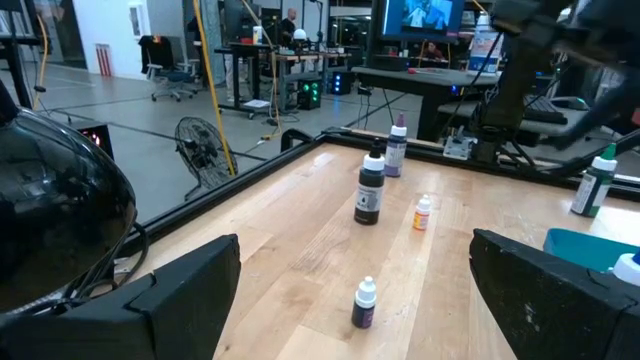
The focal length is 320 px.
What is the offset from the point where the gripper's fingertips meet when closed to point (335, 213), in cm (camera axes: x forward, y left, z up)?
(36.6, -0.9, -2.4)

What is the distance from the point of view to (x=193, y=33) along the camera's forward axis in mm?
4464

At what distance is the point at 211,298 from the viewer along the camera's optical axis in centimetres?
8.4

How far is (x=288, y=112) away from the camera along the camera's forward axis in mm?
3901

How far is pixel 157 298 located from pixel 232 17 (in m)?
4.294

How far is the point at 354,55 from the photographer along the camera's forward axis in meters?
4.442

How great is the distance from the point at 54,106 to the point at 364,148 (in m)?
4.315

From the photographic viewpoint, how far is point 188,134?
2012 millimetres

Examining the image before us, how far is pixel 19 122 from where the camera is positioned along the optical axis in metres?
0.182

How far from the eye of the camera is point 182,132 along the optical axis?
6.719ft

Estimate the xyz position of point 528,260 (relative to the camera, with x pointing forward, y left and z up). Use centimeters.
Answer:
(7.9, -5.0, -1.9)

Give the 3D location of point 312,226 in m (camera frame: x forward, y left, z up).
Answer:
(0.439, 0.014, -0.057)

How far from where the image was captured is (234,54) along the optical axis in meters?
3.733

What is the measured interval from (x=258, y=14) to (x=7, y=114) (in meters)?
4.091

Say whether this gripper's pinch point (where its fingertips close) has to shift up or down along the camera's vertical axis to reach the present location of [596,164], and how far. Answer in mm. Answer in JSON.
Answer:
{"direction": "up", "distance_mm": 50}

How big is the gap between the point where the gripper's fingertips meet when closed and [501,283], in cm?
4.5

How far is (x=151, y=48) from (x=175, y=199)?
3.062 metres

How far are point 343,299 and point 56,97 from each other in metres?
5.128

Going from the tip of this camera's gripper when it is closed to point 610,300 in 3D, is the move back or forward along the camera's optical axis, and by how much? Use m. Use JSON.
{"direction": "back", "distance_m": 0.050}

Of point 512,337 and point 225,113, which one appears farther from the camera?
point 225,113

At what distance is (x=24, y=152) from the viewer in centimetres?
17.2

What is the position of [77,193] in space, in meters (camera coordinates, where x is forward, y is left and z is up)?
(0.187, 0.143, -0.006)

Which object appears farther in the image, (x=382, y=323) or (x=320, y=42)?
(x=320, y=42)

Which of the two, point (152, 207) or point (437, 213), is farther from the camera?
point (152, 207)

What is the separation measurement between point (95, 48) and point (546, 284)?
20.209ft

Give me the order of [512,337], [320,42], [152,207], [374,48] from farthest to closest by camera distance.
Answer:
1. [320,42]
2. [152,207]
3. [374,48]
4. [512,337]

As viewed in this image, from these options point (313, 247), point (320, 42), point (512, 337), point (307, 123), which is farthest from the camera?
point (320, 42)
